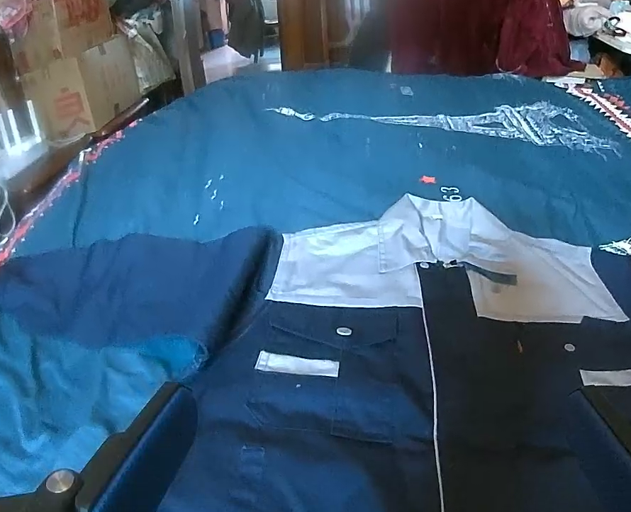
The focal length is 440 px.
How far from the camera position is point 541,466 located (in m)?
0.294

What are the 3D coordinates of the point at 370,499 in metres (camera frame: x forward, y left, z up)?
(0.292, -0.036, -0.185)

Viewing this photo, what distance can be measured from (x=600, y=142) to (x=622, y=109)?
0.327 m

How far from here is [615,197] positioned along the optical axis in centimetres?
60.1

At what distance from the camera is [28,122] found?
1.370m

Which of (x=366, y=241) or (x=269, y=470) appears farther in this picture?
(x=366, y=241)

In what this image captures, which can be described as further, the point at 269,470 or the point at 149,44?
the point at 149,44

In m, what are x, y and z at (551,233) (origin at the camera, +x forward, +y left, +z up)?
(0.558, -0.336, 0.034)

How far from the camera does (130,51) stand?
1.761m

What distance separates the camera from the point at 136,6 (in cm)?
186.9

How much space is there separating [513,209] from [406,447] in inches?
16.76

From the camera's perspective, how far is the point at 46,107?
1431 mm

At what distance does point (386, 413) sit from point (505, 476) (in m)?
0.117

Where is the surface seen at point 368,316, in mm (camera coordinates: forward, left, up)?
(463, -56, -65)

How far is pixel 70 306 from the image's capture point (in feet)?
1.656

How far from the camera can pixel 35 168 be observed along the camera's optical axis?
53.87 inches

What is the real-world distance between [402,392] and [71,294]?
441 mm

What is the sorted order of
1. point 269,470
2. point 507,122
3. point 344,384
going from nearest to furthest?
point 269,470 → point 344,384 → point 507,122

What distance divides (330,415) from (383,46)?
1566 millimetres

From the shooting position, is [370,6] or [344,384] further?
[370,6]

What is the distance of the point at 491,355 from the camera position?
403mm

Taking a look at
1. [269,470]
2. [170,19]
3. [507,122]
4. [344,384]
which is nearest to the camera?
[269,470]

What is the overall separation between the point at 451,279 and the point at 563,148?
1.643 ft
